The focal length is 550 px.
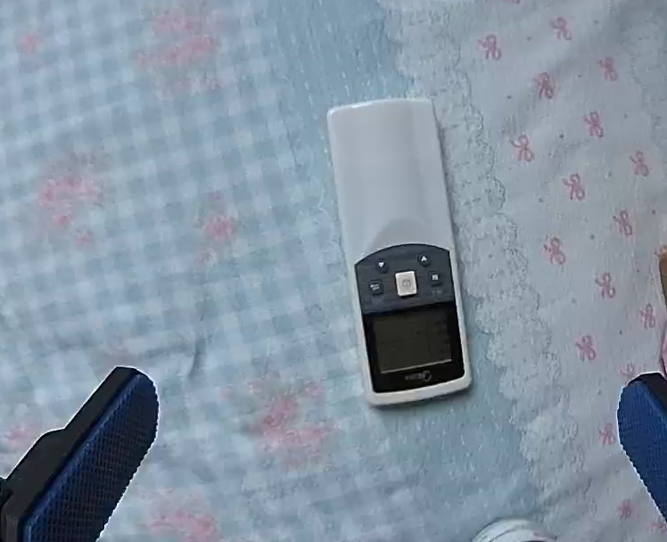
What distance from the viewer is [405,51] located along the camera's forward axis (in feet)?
0.93

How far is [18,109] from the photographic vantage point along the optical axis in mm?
275

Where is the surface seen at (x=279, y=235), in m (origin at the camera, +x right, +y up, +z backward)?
(-0.028, 0.018, -0.286)

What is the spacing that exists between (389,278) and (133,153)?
0.15 metres

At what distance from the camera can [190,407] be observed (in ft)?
0.94

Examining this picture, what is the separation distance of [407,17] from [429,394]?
20.7 centimetres

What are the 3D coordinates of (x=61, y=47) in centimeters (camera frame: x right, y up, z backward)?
(-16.3, 12.5, -27.4)

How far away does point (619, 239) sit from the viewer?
0.29m

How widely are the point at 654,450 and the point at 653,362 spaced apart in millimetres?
256

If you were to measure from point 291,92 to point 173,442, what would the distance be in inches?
7.95

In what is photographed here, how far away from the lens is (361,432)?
11.49 inches

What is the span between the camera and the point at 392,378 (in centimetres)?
27.7

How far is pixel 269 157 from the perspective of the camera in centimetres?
28.3

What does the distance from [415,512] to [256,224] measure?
18.6cm

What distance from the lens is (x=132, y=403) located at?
10.6 centimetres

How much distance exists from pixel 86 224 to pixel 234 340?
0.10 m

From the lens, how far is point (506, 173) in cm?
28.9

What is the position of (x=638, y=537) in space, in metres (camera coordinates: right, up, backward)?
(0.200, -0.188, -0.300)
